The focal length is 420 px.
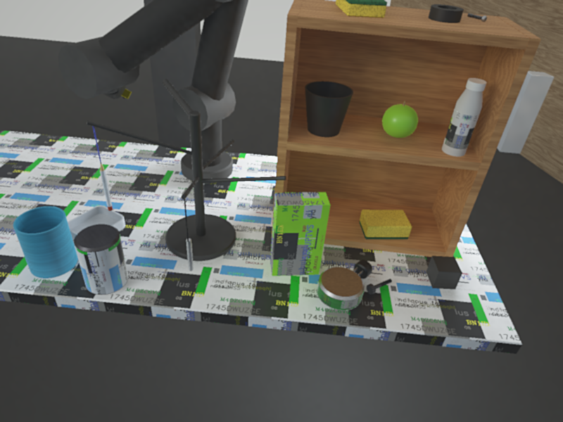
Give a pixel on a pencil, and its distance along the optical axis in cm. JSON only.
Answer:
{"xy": [105, 187], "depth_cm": 75.9}

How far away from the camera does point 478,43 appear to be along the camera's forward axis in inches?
25.94

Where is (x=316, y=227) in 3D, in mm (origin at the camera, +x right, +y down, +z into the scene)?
(63, 30, 770)

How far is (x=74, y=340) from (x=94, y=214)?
109.7 cm

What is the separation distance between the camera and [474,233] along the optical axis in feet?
8.489

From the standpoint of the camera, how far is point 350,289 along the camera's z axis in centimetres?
76.7

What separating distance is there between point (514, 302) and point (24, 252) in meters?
2.167

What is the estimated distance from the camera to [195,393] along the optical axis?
1626mm

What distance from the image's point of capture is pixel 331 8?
0.731 m

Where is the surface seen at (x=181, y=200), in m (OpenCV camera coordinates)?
(-0.239, -0.024, 1.016)

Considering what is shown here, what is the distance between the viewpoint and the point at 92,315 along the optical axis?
1891 millimetres

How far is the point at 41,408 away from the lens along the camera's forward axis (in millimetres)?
1539

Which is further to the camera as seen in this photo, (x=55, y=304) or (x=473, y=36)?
(x=55, y=304)

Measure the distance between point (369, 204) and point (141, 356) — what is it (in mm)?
1226

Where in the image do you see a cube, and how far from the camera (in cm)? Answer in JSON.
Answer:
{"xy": [443, 272], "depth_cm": 80.8}

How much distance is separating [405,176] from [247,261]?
1.382ft

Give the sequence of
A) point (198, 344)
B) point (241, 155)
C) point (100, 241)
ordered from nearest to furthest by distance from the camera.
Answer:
point (100, 241) → point (241, 155) → point (198, 344)

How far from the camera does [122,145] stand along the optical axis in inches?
47.88

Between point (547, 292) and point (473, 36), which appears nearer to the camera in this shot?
point (473, 36)

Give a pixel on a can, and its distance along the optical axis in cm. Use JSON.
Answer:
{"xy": [101, 259], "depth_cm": 71.2}
